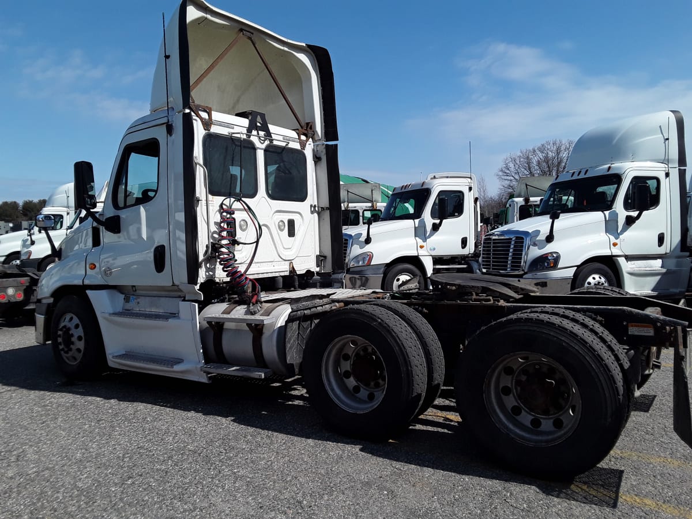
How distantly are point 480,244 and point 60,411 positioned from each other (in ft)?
31.8

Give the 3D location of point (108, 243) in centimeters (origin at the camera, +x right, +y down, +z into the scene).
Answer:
(-276, -19, 632)

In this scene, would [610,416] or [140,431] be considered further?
[140,431]

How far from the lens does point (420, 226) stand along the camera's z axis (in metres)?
11.6

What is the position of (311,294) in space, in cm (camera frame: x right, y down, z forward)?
(-37, 37, 571)

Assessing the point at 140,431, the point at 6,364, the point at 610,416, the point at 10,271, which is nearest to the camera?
the point at 610,416

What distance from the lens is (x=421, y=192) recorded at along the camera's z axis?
12.1m

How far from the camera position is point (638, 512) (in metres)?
3.18

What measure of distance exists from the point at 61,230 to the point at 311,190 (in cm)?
1025

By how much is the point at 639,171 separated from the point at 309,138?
6.07m

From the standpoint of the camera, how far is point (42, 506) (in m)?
3.55

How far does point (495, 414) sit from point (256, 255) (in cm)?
328

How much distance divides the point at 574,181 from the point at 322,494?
842cm

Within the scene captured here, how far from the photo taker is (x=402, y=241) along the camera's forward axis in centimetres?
1135

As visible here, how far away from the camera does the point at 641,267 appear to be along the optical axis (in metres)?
9.37

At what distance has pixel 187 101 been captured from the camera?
5.52 metres

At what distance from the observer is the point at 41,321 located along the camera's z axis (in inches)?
272

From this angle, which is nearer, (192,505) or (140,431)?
(192,505)

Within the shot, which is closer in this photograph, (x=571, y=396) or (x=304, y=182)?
(x=571, y=396)

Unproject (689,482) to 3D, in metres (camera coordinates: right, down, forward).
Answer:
(2.26, 1.47, 3.57)

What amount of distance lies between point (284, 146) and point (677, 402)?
474 centimetres

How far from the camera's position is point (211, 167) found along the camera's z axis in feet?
18.8

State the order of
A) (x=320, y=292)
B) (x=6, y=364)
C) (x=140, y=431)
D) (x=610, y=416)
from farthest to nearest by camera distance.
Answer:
1. (x=6, y=364)
2. (x=320, y=292)
3. (x=140, y=431)
4. (x=610, y=416)
